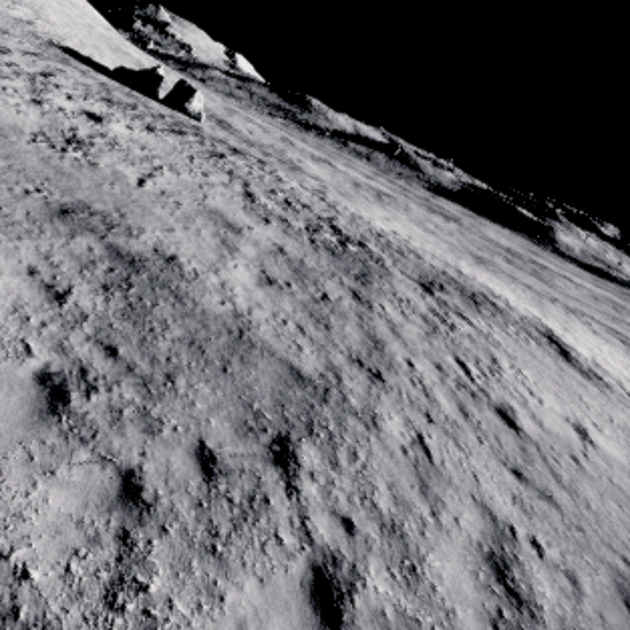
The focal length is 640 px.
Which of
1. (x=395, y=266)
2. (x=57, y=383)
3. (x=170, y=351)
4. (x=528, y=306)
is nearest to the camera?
(x=57, y=383)

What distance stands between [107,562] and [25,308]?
4.30m

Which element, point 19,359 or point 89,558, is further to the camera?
point 19,359

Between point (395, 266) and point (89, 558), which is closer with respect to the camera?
point (89, 558)

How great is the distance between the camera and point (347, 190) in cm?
5338

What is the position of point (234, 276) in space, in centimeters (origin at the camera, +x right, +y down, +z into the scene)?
(-159, -85, 1450)

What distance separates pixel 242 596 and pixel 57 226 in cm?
793

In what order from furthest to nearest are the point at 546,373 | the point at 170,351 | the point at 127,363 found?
1. the point at 546,373
2. the point at 170,351
3. the point at 127,363

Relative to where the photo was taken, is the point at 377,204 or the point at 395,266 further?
the point at 377,204

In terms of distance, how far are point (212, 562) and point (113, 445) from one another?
194 centimetres

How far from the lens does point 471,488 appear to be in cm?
1087

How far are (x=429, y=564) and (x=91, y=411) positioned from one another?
482cm

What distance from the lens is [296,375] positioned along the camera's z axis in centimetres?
1149

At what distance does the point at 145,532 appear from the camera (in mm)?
7421

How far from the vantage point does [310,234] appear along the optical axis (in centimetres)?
2153

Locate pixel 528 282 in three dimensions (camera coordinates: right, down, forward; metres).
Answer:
(16.87, -2.52, 48.22)

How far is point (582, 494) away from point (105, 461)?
30.6 ft

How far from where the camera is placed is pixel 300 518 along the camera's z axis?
8.51 meters

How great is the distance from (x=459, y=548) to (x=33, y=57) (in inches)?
1151

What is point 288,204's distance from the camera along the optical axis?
970 inches

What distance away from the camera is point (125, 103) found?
2994cm

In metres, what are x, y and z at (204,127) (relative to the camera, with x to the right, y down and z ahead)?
(-6.54, -11.84, 42.08)

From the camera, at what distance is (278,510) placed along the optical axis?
27.7 ft
